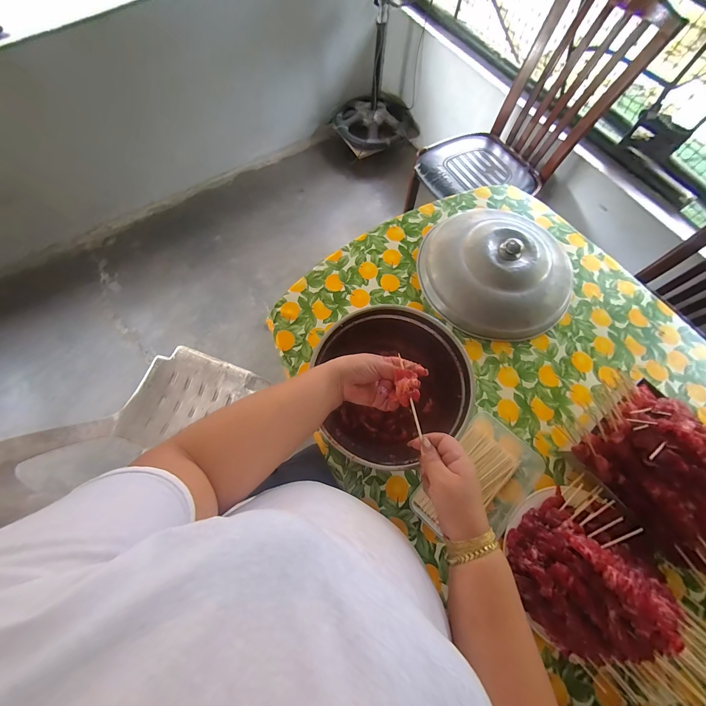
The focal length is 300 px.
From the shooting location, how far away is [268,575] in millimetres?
181

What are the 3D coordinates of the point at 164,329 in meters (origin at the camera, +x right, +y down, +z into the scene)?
(-0.912, -0.114, 1.448)

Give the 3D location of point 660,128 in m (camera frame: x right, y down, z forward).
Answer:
(1.067, -0.779, 1.038)

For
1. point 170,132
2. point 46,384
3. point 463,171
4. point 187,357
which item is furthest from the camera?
point 170,132

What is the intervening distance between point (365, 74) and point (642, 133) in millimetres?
1339

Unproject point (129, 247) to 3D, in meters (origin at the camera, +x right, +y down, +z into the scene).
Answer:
(-1.163, -0.552, 1.559)

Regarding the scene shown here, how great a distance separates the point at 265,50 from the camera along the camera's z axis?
1.45 metres

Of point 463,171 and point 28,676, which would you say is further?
point 463,171

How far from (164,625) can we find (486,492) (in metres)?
0.57

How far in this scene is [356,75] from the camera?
1.64m

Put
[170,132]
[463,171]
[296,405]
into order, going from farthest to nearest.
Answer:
[170,132] > [463,171] > [296,405]

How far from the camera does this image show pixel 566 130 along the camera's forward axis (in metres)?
1.13

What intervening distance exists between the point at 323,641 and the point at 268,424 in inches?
9.01

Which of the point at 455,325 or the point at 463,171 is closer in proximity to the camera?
the point at 455,325

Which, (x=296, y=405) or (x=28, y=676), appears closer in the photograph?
(x=28, y=676)

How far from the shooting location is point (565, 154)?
3.758 ft

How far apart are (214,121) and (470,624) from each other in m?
2.14

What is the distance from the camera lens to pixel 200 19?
126.2 cm

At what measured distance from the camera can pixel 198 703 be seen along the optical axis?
0.426 ft

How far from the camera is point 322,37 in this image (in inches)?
58.28

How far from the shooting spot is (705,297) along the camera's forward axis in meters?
1.00

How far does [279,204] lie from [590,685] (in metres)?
1.97

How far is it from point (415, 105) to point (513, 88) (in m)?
0.68
